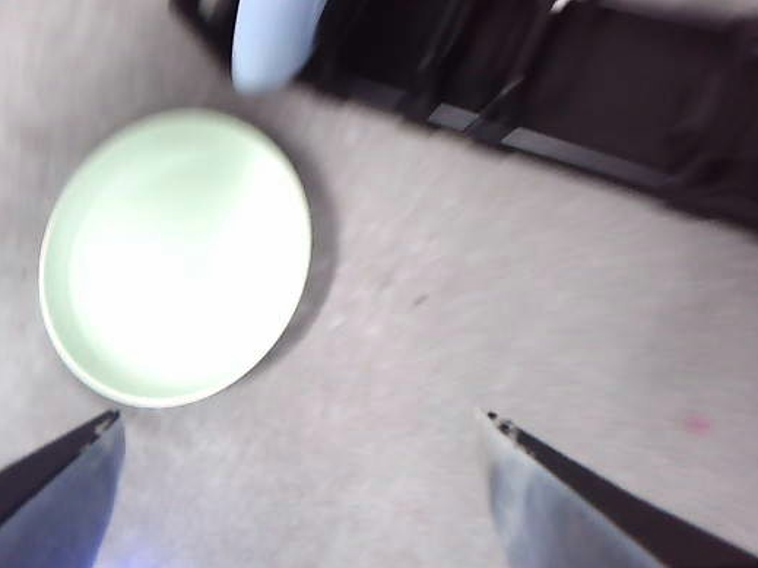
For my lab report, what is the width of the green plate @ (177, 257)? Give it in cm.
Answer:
20.2
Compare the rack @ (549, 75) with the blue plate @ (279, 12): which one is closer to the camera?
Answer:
blue plate
